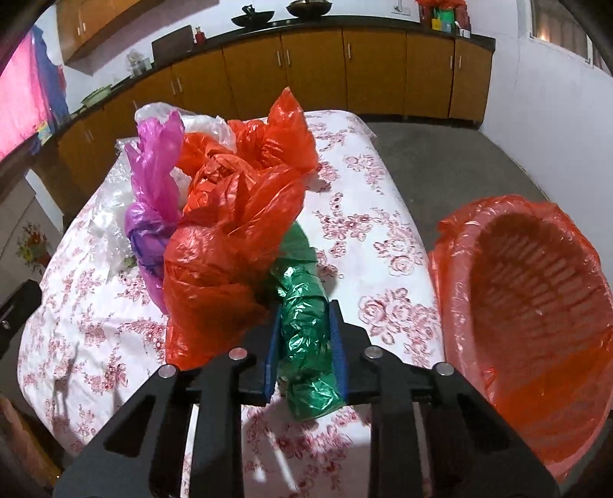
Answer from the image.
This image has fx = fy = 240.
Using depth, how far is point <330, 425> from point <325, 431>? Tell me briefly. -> Straight line: 0.2 in.
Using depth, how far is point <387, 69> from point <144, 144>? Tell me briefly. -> Straight line: 64.7 in.
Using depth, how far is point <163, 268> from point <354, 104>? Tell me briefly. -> Straight line: 64.3 in.
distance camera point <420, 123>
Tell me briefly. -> Its depth is about 56.9 in.
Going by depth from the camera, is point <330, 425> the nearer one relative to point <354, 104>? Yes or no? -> Yes.
